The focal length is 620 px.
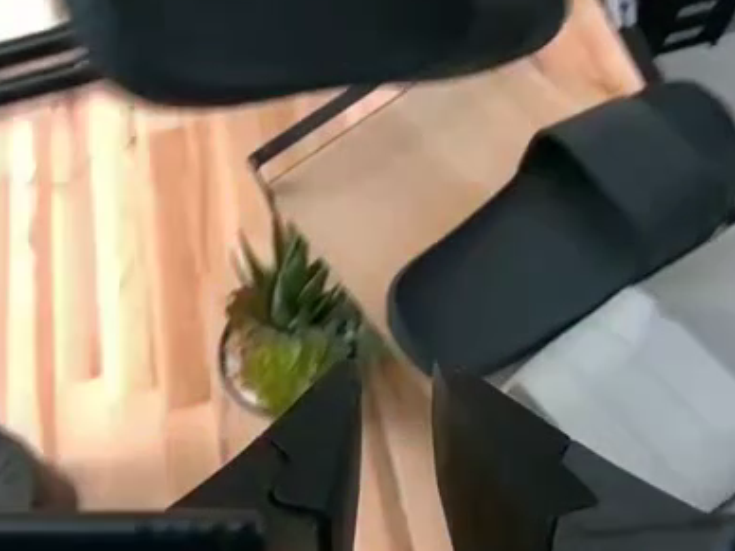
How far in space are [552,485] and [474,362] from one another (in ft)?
0.821

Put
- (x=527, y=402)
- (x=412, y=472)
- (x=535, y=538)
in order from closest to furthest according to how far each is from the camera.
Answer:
(x=535, y=538)
(x=527, y=402)
(x=412, y=472)

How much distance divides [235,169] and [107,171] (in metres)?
0.134

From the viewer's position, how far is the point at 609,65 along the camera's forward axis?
59.8 centimetres

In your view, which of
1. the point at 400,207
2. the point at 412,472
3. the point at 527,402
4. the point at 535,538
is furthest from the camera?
the point at 412,472

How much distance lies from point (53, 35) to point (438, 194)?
52.2cm

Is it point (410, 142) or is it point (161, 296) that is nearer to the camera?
point (410, 142)

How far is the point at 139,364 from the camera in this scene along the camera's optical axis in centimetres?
51.7

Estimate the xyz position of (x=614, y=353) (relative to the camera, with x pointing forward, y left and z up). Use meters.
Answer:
(0.282, -0.113, -0.036)

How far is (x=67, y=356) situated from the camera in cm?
52.5

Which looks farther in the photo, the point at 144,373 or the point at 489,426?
the point at 144,373

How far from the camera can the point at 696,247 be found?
1.052ft

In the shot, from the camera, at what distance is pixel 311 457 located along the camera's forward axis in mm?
69

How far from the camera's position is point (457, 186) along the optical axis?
399mm

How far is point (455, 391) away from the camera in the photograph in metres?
0.093

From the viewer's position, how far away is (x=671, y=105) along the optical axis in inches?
13.23

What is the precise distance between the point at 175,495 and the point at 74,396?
0.415 feet

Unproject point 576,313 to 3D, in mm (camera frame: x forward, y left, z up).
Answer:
(307, -104, -19)

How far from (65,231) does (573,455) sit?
23.67 inches

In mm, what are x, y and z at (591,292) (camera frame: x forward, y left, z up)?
(310, -112, -9)

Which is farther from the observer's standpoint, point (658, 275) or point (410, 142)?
point (410, 142)

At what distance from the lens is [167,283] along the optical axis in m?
0.547

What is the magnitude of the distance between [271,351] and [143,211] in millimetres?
242
